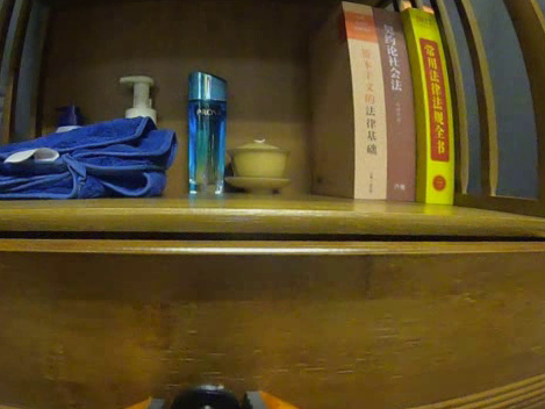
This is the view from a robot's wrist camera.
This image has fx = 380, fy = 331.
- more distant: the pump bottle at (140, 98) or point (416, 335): The pump bottle at (140, 98)
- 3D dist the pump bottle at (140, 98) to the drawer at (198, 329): 45.8 cm
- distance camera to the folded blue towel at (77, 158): 29.9 cm
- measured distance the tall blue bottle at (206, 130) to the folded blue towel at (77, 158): 23.0 cm
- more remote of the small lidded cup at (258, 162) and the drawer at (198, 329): The small lidded cup
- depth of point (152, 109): 51.7 cm
